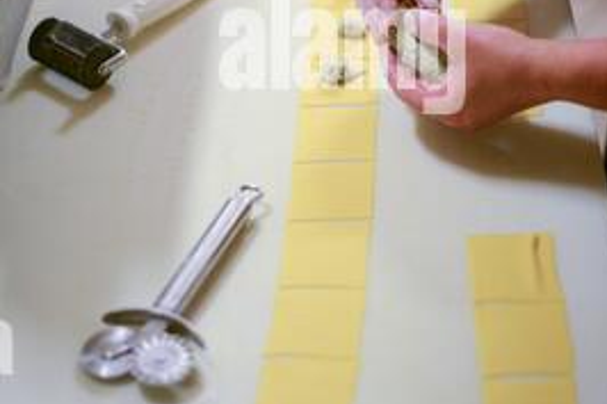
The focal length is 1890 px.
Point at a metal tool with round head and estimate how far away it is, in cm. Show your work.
Position in the image: (165, 320)
Edge pixels: (115, 380), (259, 188)
Span in the image = sqrt((259 - 115)**2 + (380 - 188)**2) = 240 px
True span ~ 17.0 cm
Distance = focal length * true span / span in the image = 1890 * 17.0 / 240 = 133.9 cm
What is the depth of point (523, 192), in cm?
144.6
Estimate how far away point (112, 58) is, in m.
1.547
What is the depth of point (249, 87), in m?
1.548
